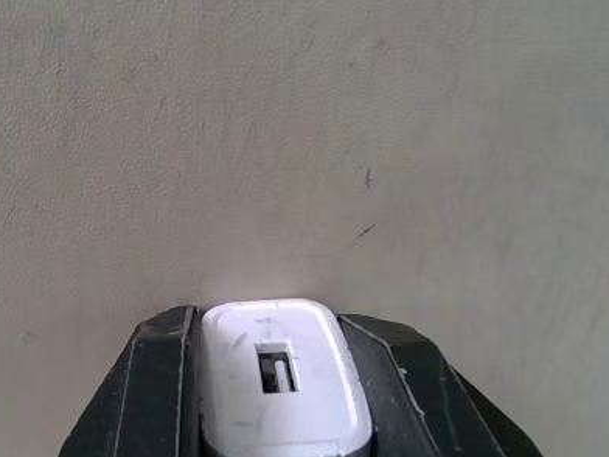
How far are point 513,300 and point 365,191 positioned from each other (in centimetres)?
3.8

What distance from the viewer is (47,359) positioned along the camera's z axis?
10.2cm

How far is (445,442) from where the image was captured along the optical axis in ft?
0.22

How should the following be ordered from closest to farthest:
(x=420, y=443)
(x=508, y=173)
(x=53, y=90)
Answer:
(x=420, y=443)
(x=53, y=90)
(x=508, y=173)

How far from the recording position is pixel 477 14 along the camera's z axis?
0.10 meters

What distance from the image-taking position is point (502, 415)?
7.1cm

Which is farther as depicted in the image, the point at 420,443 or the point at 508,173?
the point at 508,173

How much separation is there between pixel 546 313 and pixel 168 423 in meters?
0.09

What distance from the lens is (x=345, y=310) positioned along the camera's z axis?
11.4cm

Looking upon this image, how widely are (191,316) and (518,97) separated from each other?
2.54 inches

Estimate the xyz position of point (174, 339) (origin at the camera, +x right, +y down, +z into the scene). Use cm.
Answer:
(-1.7, 1.5, 7.9)

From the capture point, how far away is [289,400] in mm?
82

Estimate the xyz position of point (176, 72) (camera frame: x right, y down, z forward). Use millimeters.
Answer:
(-19, -23, 92)

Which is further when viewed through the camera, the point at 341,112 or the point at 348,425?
the point at 341,112

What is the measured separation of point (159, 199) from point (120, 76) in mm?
20

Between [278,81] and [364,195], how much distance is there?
0.081 ft

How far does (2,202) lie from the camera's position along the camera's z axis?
9.1cm

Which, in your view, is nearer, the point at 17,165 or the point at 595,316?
the point at 17,165

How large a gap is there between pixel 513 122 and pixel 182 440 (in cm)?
7.8

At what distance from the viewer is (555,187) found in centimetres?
11.4

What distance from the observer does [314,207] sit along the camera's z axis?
0.348ft

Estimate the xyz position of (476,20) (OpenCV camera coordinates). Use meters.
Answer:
(0.026, -0.032, 0.101)

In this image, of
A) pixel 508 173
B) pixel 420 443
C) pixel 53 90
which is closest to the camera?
pixel 420 443
